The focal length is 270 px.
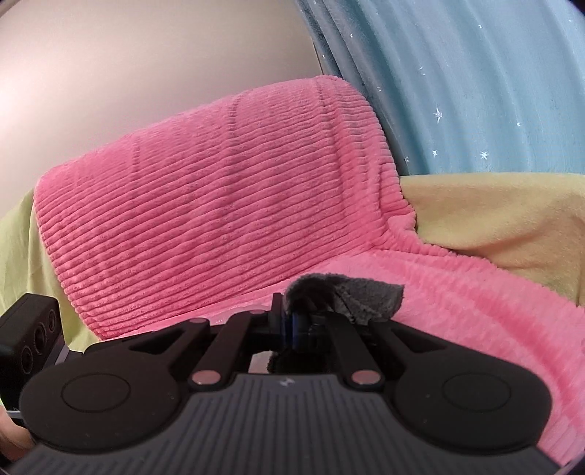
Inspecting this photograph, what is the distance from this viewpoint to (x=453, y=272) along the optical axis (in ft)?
1.28

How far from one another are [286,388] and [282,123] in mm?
594

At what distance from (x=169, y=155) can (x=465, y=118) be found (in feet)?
2.14

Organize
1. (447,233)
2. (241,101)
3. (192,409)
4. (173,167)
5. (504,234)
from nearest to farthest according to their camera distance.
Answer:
(192,409)
(504,234)
(447,233)
(173,167)
(241,101)

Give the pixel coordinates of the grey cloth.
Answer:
(350,293)

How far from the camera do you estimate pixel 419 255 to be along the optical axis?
47.6cm

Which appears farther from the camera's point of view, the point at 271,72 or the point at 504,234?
the point at 271,72

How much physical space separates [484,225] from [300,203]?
377 mm

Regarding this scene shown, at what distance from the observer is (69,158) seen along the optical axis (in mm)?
756

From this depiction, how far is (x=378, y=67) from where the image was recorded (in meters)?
0.60

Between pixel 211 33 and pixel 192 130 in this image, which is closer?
pixel 192 130

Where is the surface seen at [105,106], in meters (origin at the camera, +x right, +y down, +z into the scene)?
(-0.682, -0.476, 0.775)

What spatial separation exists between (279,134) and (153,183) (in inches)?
11.53

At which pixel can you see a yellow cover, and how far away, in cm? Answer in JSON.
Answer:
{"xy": [505, 219], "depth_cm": 31.4}

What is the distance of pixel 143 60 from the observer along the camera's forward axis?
79.2cm

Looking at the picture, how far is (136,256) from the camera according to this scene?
0.52 m

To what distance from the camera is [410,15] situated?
1.432 feet

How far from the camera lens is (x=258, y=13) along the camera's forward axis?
87.0cm

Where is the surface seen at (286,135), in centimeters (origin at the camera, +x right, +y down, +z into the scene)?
(0.0, -21.6, 57.6)
